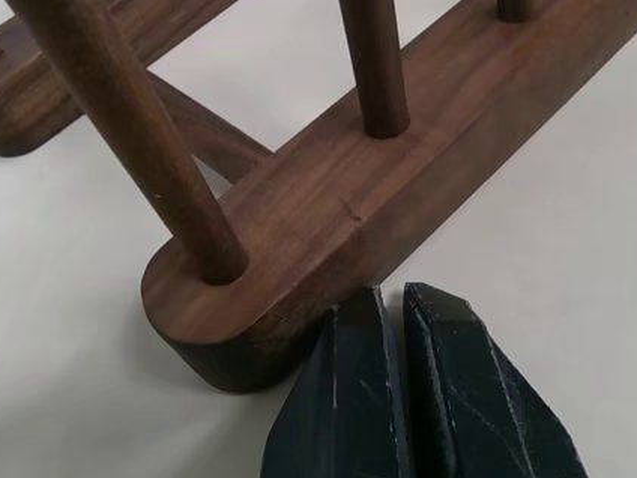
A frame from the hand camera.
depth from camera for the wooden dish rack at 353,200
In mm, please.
93 millimeters
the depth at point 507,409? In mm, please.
66 millimeters
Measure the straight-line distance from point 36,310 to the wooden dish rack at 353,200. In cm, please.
6.9 centimeters
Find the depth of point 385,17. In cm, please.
8.3 centimeters
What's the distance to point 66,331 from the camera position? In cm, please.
11.4 centimeters
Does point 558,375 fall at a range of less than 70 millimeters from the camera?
nope
